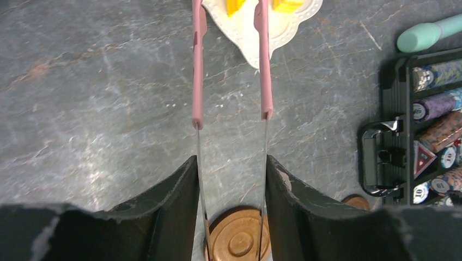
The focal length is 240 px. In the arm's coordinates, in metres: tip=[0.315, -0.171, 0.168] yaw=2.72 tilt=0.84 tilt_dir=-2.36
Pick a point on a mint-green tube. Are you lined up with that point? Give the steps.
Mint-green tube: at (419, 37)
Going straight down, the gripper lands at: (185, 133)
Offset right in the picture ≈ 0.370 m
Offset up in the picture ≈ 0.142 m
Picture right, in the arm's axes = (cos(yaw), sin(yaw)) = (cos(2.72), sin(2.72)) = (-0.912, 0.409)
Picture up, in the arm's axes = (-sin(yaw), cos(yaw)) = (-0.409, -0.912)
Move = offset right × picture right + offset up × picture up = 0.370 × (-0.912, 0.409) + 0.142 × (-0.409, -0.912) = (-0.396, 0.022) m
Target = tip + move = (0.315, -0.171) + (-0.396, 0.022) = (-0.081, -0.149) m
Distance to move = √((-0.396)² + 0.022²) = 0.397 m
Lined up (within 0.02 m)? 0.397 ≥ 0.02, so no
